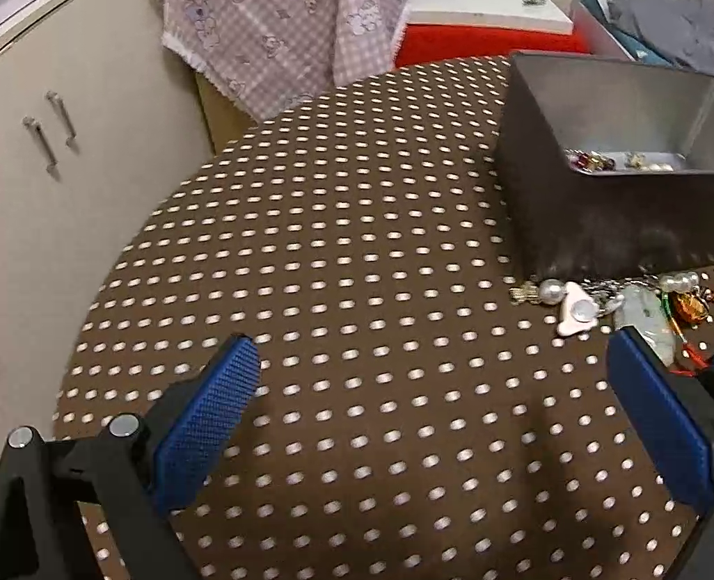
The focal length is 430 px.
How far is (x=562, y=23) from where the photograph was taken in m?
1.052

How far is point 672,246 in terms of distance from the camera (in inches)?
6.05

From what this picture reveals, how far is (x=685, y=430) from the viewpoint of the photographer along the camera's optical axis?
0.203ft

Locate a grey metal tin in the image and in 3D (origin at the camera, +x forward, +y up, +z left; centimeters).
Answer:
(640, 215), at (13.6, 2.5, -10.7)

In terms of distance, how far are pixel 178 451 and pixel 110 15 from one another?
0.854m

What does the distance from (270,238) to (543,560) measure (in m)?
0.177

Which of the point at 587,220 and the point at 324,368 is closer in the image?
the point at 587,220

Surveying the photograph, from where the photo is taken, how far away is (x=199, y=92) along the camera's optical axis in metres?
1.004

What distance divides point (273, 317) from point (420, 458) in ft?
0.267

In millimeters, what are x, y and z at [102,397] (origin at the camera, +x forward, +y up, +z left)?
(159, -50, 111)

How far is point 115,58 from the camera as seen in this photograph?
0.646 meters

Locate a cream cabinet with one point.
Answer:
[14, 173]

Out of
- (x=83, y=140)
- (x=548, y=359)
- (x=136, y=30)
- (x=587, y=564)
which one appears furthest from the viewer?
(x=136, y=30)

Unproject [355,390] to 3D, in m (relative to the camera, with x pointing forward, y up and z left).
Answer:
(0.158, -0.038, 0.001)

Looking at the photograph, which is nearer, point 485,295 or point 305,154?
point 485,295

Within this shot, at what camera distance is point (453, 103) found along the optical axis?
25.9 centimetres

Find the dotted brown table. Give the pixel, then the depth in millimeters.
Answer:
[362,270], 189 millimeters

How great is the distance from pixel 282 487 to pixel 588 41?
5.210 feet

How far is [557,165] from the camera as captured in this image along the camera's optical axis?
0.134m

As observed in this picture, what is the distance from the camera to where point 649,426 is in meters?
0.077

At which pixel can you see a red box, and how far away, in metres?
[487,41], 1.115 metres
